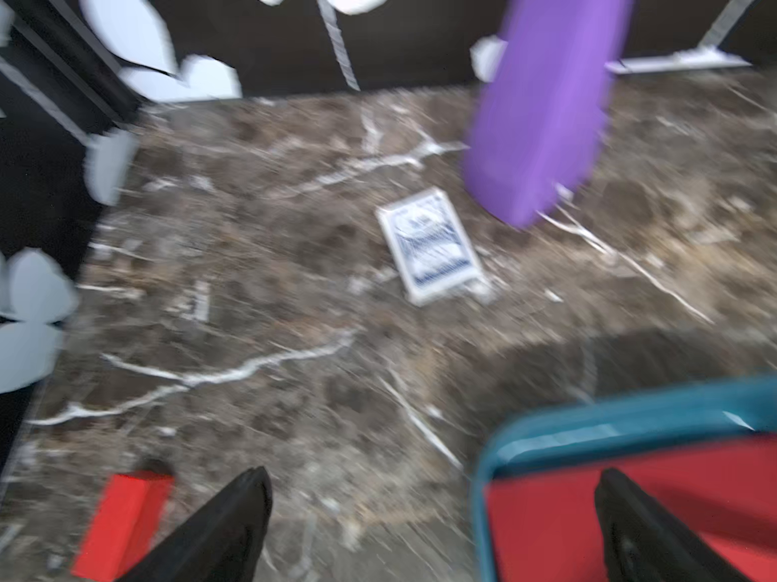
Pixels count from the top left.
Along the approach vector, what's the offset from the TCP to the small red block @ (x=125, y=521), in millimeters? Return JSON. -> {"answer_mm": 79}
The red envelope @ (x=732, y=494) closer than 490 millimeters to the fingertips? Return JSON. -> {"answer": true}
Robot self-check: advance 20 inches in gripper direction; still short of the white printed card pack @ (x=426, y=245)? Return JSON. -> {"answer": false}
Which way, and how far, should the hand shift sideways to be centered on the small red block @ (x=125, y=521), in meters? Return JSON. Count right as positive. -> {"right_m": -0.207}
